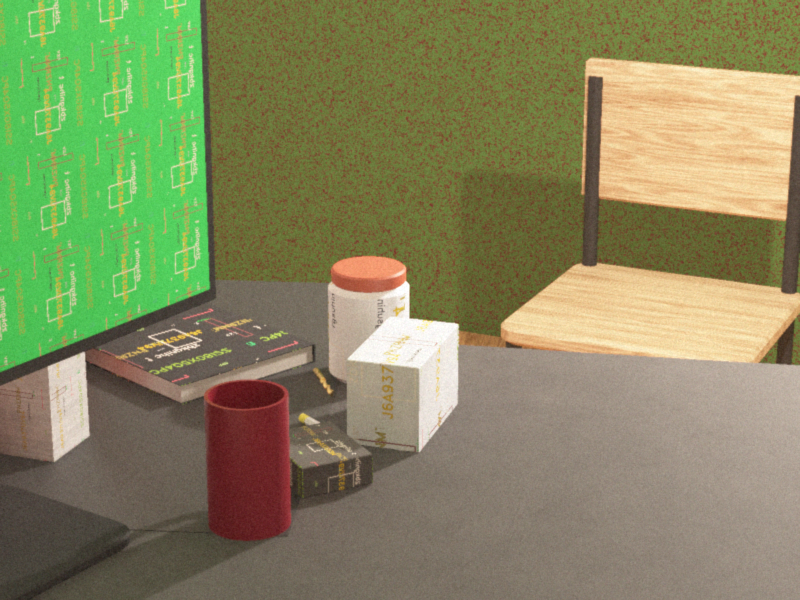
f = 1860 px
<question>How wide should I open the fingers to get around the mug in meters?</question>
<answer>The mug: about 0.07 meters.</answer>
<question>If you measured the mug with a tape, what would you get along its longest side in meters?</question>
<answer>Looks like 0.13 meters.</answer>
